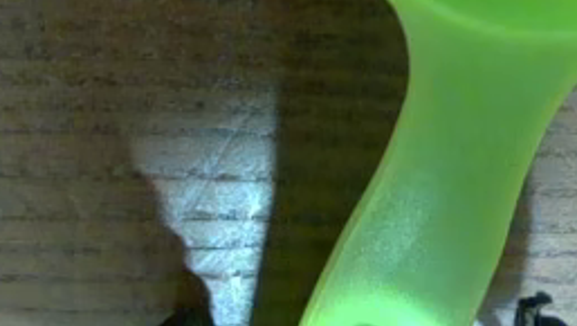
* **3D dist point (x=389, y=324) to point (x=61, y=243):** 4.0 cm.
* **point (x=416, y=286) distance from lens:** 8.3 cm.
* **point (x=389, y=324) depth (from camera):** 8.6 cm.
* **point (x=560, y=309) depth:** 10.5 cm.
